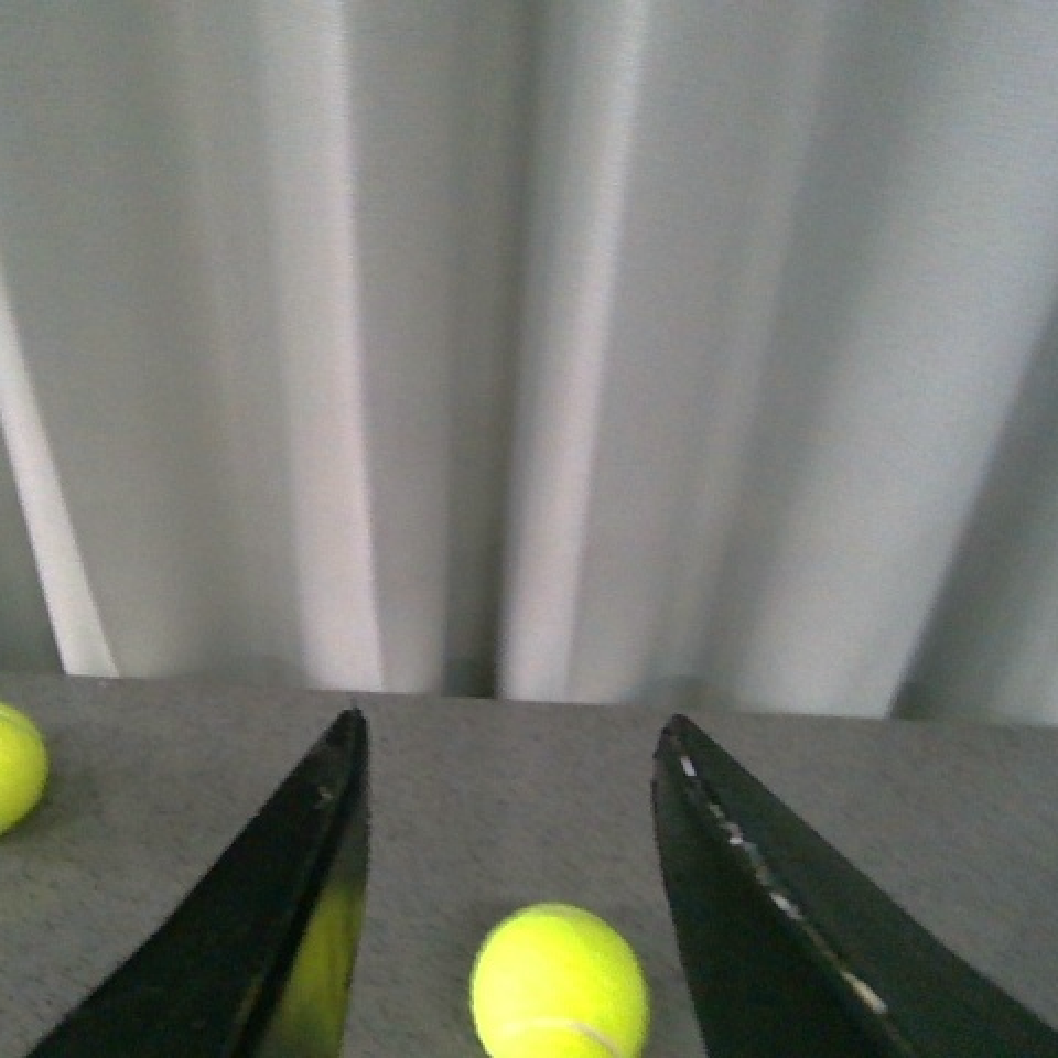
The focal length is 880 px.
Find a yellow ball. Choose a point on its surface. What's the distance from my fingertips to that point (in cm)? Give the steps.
Where the fingertips would meet: pixel (493, 736), depth ~ 10.0 cm
Yellow ball: pixel (558, 984), depth ~ 31.5 cm
Ahead = object depth - fingertip depth = 31.5 - 10.0 = 21.5 cm
Right of the fingertips ~ 4.1 cm
Down from the fingertips ~ 13.8 cm
Total distance = sqrt(ahead**2 + right**2 + down**2) = sqrt(21.5**2 + 4.1**2 + 13.8**2) = 25.9 cm
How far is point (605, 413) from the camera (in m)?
0.416
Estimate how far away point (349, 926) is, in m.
0.091
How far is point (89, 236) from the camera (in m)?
0.402
